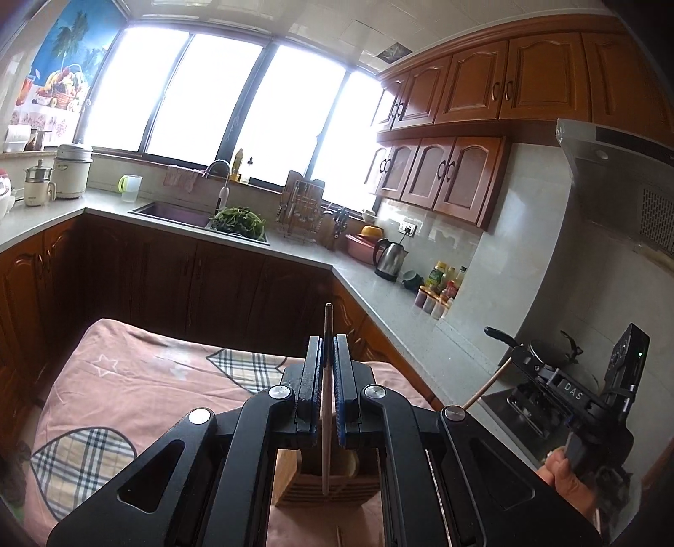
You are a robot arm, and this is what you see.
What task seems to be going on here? Putting chopsticks into a holder, it seems.
Depth estimate for the wooden utensil holder located at 295,490, please. Answer in a sentence. The wooden utensil holder located at 295,490 sits about 0.8 ft away.
Range to the surface at 150,234? Tell me briefly. Roughly 3.5 ft.
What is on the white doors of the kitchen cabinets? The cabinet doors are brown, not white; the upper ones have dark handles.
depth of the surface at 353,150
Tell me briefly. Maybe 6.4 ft.
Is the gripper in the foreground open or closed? Closed, around a thin stick.
